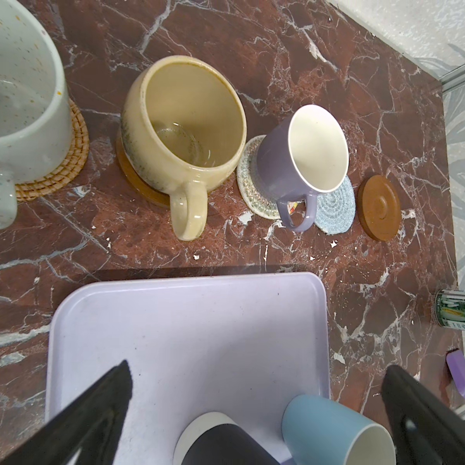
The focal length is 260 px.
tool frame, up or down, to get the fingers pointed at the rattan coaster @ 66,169 up
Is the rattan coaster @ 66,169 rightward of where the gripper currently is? no
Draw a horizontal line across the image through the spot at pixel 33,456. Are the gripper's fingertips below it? no
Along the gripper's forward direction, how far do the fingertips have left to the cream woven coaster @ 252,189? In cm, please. 25.4 centimeters
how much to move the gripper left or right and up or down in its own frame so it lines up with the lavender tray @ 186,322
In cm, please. 7.2 centimeters left, then 11.5 centimeters down
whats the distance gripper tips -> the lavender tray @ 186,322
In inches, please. 7.8 inches
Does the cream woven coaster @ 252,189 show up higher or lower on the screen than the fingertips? higher
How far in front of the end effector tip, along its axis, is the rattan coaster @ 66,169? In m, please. 0.167 meters
